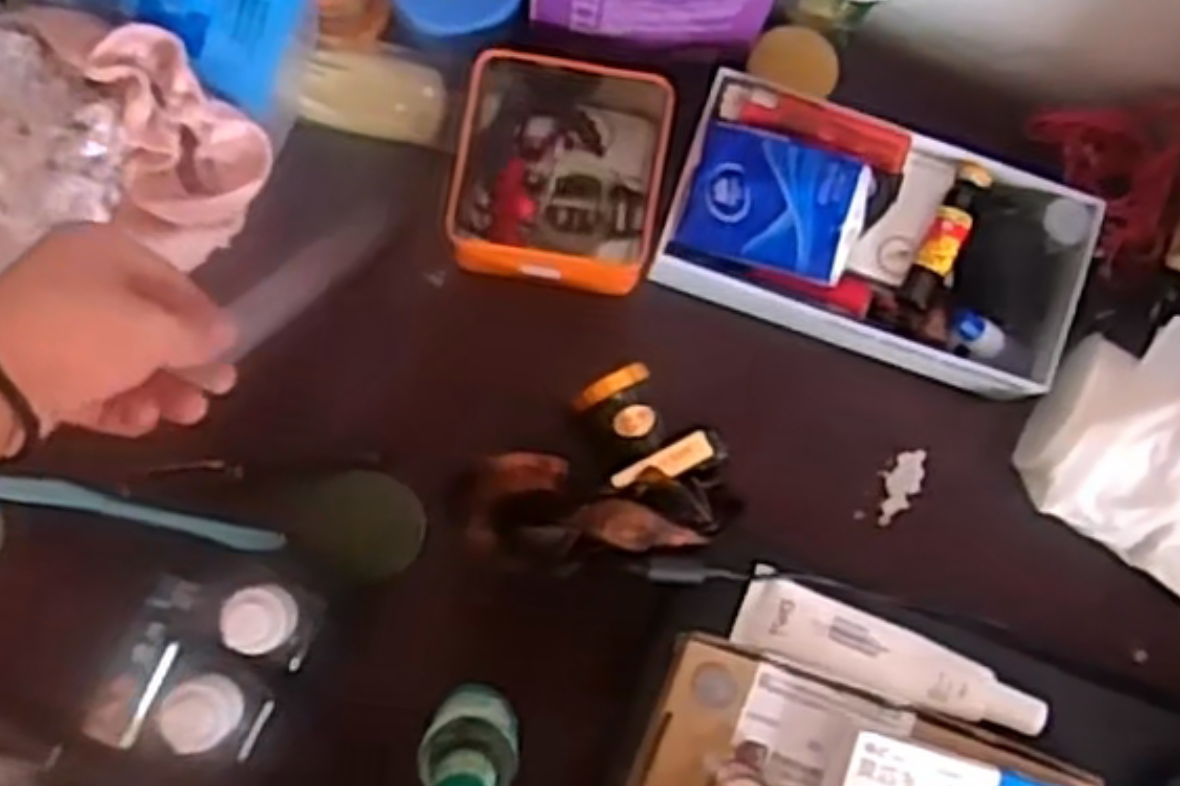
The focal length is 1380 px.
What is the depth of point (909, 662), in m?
0.620
